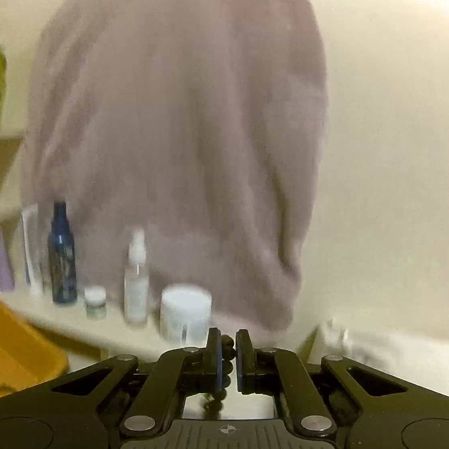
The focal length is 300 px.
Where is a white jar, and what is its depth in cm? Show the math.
Position in the image: (186, 304)
Endpoints: (160, 313), (210, 317)
Span in pixels = √((210 − 160)² + (317 − 313)²) = 50 px
Actual span ≈ 6.1 cm
Distance from the camera = focal length × actual span ÷ span in pixels = 300 × 6.1 ÷ 50 = 36.6 cm
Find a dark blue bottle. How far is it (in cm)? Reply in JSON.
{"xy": [61, 239], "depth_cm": 37.2}
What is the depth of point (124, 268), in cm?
40.8
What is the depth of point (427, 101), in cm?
30.7
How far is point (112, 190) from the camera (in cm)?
37.2
